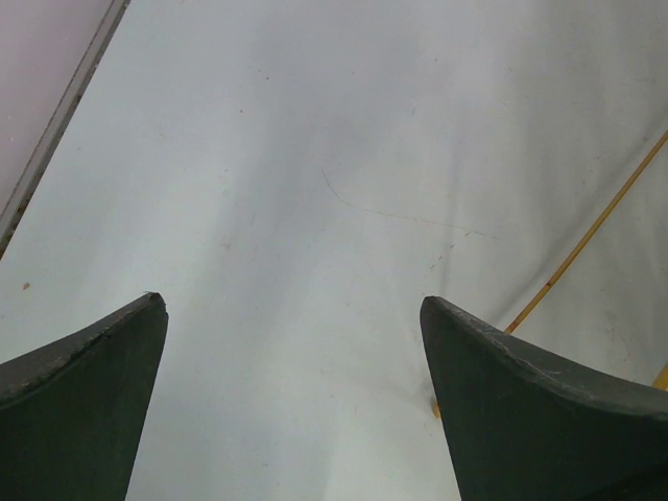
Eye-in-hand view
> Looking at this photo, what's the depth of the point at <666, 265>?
41.8 centimetres
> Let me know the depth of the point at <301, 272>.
36.8 centimetres
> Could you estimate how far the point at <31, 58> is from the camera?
37.3 centimetres
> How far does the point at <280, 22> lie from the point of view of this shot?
43.9 centimetres
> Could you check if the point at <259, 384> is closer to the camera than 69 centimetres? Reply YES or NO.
YES
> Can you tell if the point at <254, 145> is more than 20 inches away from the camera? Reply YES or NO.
NO
